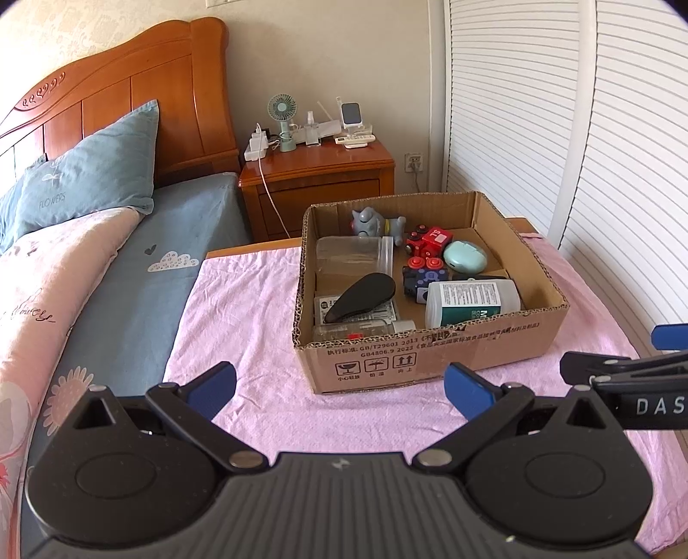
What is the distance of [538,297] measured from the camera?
29.7cm

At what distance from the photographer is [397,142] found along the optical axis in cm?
126.5

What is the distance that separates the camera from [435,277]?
334mm

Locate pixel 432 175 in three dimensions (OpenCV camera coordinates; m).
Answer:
(0.425, -0.518, 1.363)

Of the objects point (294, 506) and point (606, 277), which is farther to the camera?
point (606, 277)

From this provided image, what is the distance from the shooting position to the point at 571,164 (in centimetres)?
51.8

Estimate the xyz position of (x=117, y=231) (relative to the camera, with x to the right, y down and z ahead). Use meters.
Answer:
(-0.594, -0.154, 0.696)

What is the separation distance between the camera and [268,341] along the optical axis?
0.353 m

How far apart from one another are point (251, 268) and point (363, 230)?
172 mm

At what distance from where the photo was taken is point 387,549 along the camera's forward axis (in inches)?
1.44

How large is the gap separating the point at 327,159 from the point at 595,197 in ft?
2.494

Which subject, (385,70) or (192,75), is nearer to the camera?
(192,75)

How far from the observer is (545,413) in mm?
78

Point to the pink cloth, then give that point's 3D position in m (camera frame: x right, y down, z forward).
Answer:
[241, 310], at (-0.124, 0.027, 0.393)

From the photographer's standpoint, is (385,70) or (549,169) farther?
(385,70)

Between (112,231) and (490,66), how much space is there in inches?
47.39

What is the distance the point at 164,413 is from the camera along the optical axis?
0.074m

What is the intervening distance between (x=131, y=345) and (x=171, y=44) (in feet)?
3.408
